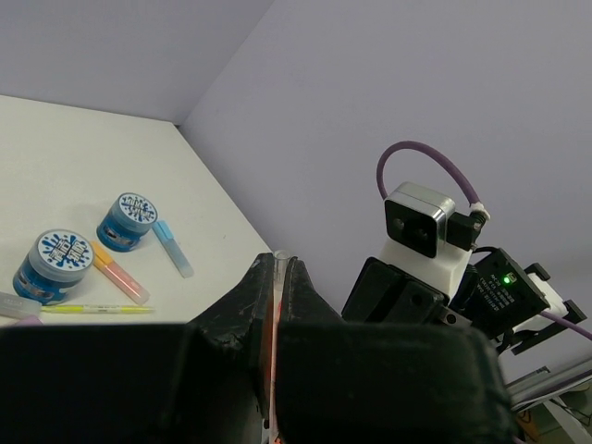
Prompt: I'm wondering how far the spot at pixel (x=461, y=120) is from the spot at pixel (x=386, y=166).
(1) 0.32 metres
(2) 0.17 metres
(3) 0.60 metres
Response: (2) 0.17 metres

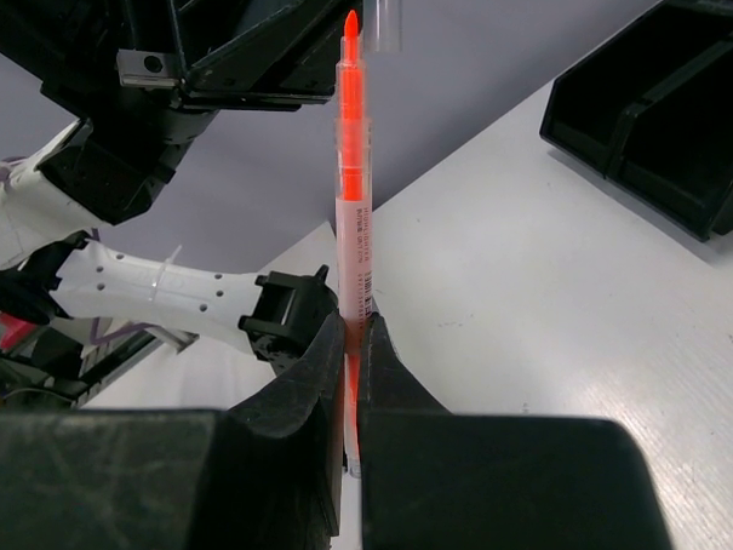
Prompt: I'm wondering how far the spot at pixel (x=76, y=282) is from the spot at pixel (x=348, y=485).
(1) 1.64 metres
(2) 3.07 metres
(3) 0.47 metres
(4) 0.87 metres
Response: (3) 0.47 metres

